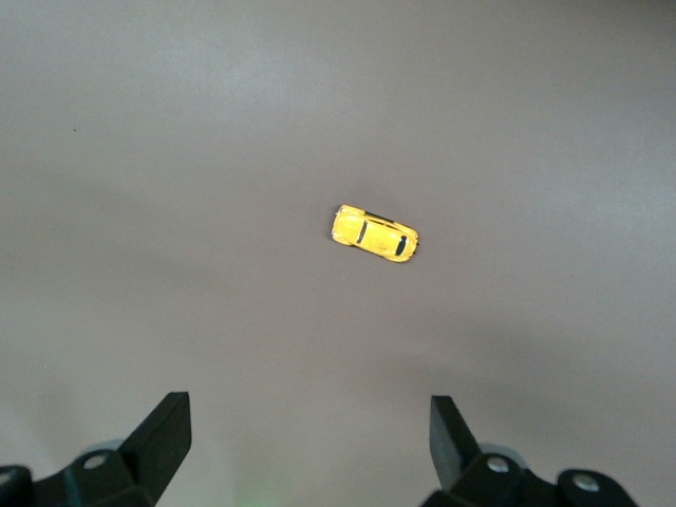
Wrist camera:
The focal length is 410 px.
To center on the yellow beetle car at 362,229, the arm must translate right.
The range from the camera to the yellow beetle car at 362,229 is 0.495 m.
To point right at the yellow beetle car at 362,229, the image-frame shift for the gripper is up.
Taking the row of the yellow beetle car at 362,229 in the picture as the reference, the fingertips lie below it.
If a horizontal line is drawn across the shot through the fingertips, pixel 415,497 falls below it.
